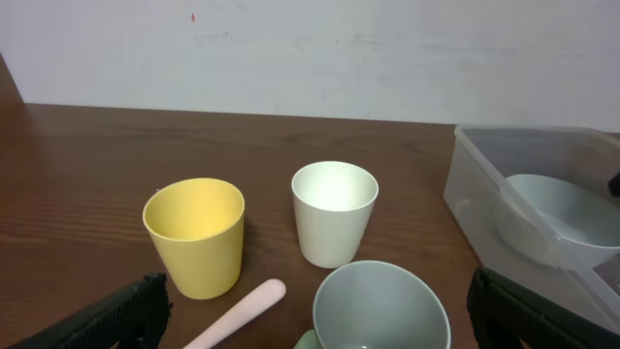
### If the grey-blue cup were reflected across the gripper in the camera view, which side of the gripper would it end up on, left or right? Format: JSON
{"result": "left"}

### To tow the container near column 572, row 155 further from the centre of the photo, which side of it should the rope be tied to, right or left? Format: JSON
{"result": "right"}

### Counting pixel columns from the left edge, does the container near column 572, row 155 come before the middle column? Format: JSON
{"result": "no"}

